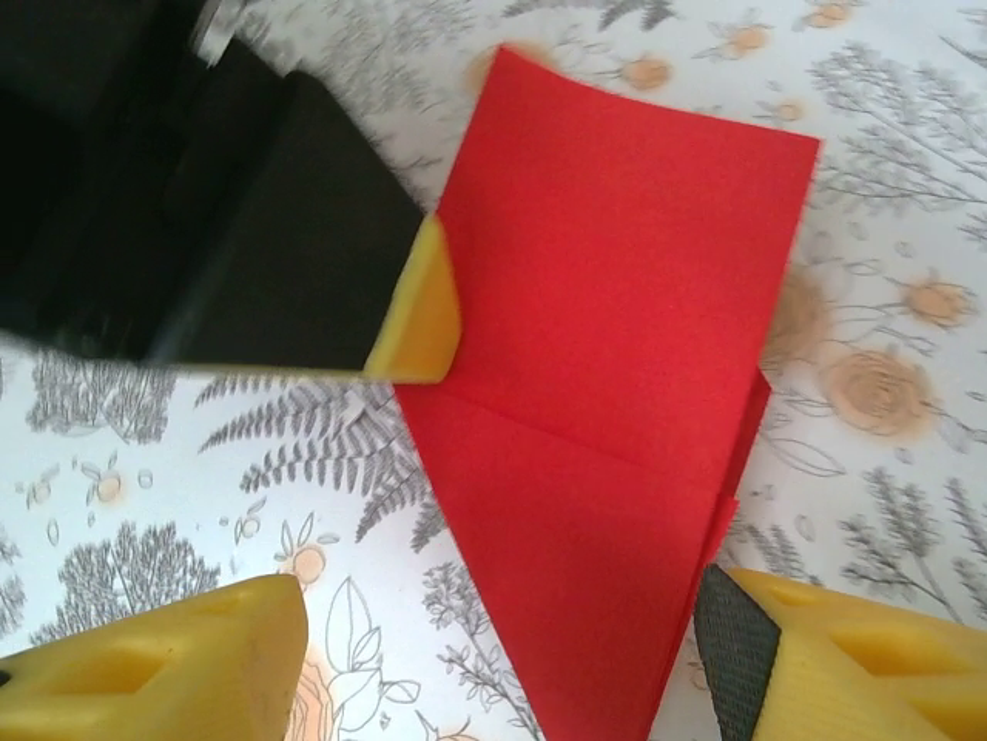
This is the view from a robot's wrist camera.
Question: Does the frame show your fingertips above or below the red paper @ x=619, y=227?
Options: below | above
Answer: below

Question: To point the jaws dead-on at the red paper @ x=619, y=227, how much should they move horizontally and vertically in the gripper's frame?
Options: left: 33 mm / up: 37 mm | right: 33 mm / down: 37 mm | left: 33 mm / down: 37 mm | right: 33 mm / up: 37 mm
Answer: right: 33 mm / up: 37 mm

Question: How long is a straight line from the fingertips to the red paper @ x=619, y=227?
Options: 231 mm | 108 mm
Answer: 108 mm

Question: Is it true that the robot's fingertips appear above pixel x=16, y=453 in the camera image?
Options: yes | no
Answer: no

